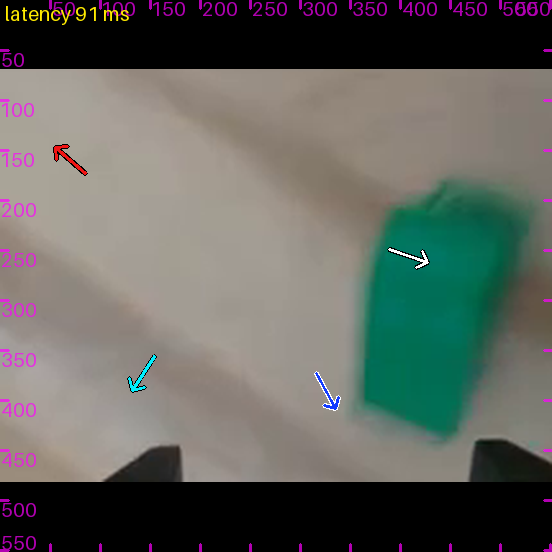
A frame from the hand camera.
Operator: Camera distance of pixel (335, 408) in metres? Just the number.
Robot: 0.156
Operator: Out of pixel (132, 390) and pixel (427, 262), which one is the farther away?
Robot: pixel (132, 390)
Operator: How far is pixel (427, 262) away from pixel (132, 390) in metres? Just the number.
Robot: 0.081
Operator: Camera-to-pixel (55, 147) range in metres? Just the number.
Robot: 0.172
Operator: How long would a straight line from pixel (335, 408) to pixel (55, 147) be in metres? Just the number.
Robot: 0.078
